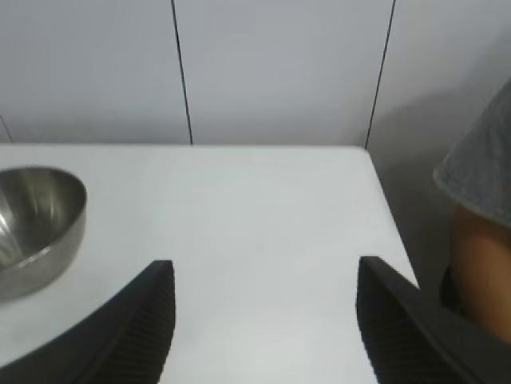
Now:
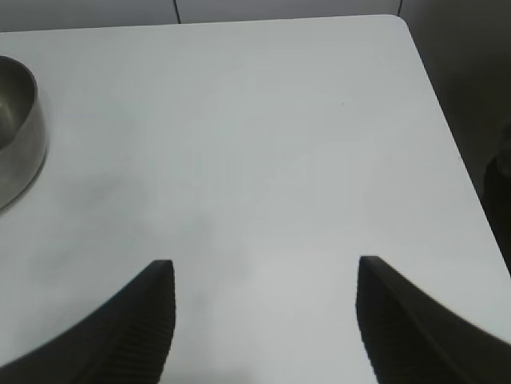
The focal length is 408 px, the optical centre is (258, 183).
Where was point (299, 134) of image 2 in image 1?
[279, 224]
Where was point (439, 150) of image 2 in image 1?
[389, 242]
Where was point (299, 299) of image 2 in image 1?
[273, 360]
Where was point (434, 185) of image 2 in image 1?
hidden
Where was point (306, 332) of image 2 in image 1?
out of view
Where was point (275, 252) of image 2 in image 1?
[256, 321]
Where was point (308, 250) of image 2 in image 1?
[282, 320]
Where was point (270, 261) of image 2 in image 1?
[251, 328]
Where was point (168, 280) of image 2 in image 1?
on the gripper
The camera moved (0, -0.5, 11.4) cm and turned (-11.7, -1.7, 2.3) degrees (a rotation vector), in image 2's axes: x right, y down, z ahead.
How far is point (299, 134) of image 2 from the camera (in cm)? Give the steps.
Same point in image 1: (279, 224)
Lens distortion: small
Without the rotation = (279, 224) rotated by (11.7, 1.7, -2.3) degrees = (291, 139)
Parallax in x = 291 − 299 = -8 px, too small to triangulate
Depth by eye ≈ 47.5 cm
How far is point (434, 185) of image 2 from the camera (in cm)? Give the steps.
Same point in image 1: hidden, so can't triangulate
Depth by eye ≈ 42.4 cm
